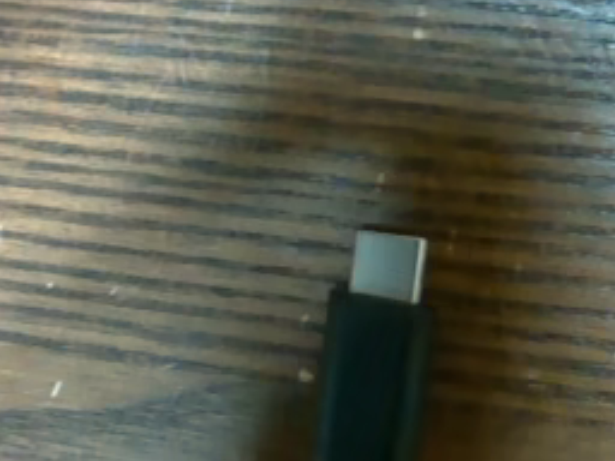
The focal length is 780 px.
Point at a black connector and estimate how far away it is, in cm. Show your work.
Position in the image: (375, 354)
Edges: (322, 357), (427, 369)
Span in pixels = √((427 − 322)² + (369 − 357)²) = 106 px
Physical span ≈ 1.2 cm
Distance from the camera = focal length × physical span ÷ span in pixels = 780 × 1.2 ÷ 106 = 8.8 cm
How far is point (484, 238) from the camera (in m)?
0.088
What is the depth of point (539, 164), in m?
0.086
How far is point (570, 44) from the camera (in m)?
0.083
